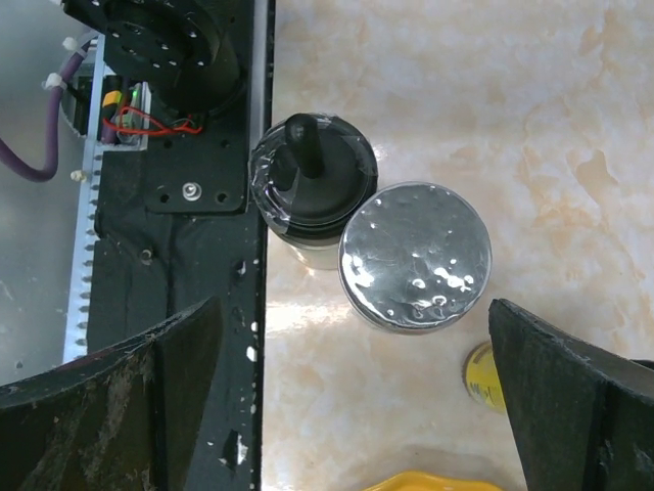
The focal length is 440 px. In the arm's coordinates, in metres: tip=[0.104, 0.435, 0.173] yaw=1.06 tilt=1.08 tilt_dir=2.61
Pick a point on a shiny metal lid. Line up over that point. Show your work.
Shiny metal lid: pixel (416, 239)
Spot straight below the gripper: (354, 312)
Error right in the picture: about 0.022 m
Error up in the picture: about 0.027 m
Picture right, in the arm's axes = (cos(yaw), sin(yaw)) = (cos(1.06), sin(1.06)) = (0.489, 0.872)
Picture up, in the arm's axes = (-sin(yaw), cos(yaw)) = (-0.872, 0.489)
Move = error right * picture right + error up * picture up = 0.022 * (0.489, 0.872) + 0.027 * (-0.872, 0.489) = (-0.013, 0.032) m
New position = tip + move = (0.104, 0.435) + (-0.013, 0.032) = (0.091, 0.467) m
Distance to move = sqrt((-0.013)^2 + 0.032^2) = 0.035 m
Lined up already (within 0.02 m)? 0.035 >= 0.02, so no
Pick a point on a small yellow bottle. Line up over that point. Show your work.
Small yellow bottle: pixel (479, 365)
Spot straight below the gripper: (354, 312)
Error right in the picture: about 0.079 m
Error up in the picture: about -0.023 m
Picture right, in the arm's axes = (cos(yaw), sin(yaw)) = (cos(1.06), sin(1.06)) = (0.489, 0.872)
Picture up, in the arm's axes = (-sin(yaw), cos(yaw)) = (-0.872, 0.489)
Move = error right * picture right + error up * picture up = 0.079 * (0.489, 0.872) + (-0.023) * (-0.872, 0.489) = (0.059, 0.058) m
New position = tip + move = (0.104, 0.435) + (0.059, 0.058) = (0.163, 0.493) m
Distance to move = sqrt(0.059^2 + 0.058^2) = 0.083 m
Lined up already (within 0.02 m)? 0.083 >= 0.02, so no
